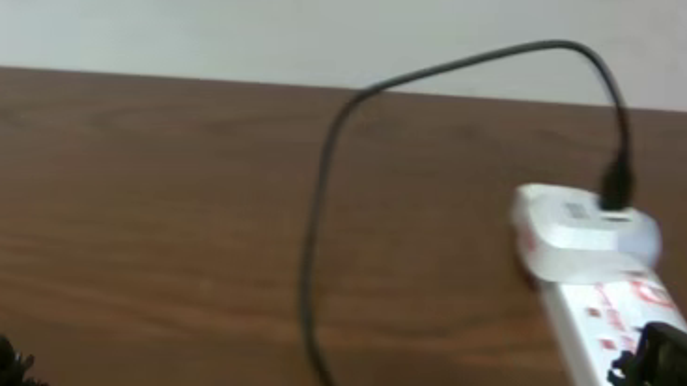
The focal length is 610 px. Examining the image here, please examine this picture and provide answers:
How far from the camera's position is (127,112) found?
0.55 m

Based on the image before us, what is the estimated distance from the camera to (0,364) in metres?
0.08

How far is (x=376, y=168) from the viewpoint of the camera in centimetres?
48.9

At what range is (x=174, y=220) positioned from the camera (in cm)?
41.6

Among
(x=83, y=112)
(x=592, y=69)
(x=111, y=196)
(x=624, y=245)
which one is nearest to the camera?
(x=624, y=245)

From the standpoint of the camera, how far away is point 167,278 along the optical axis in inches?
14.41

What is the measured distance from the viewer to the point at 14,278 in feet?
1.18

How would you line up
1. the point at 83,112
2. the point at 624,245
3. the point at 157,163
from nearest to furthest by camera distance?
1. the point at 624,245
2. the point at 157,163
3. the point at 83,112

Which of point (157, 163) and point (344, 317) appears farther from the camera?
point (157, 163)

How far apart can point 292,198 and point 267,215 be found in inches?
1.10

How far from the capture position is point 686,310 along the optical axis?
37.5 centimetres

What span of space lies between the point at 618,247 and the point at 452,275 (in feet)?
0.32

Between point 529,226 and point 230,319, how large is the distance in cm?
17.7

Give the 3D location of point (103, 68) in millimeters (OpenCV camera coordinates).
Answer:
(-254, -132, 623)

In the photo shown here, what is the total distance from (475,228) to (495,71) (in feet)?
0.81

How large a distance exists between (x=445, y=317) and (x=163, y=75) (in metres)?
0.42

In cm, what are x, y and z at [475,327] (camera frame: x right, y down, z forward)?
(7.3, 7.5, 34.6)

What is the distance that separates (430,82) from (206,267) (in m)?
0.34

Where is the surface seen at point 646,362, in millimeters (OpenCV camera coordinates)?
(44, 25, 92)

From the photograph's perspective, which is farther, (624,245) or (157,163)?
(157,163)

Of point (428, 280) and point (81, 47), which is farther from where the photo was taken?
point (81, 47)

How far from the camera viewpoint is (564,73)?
612mm

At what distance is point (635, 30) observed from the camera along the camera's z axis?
23.09 inches
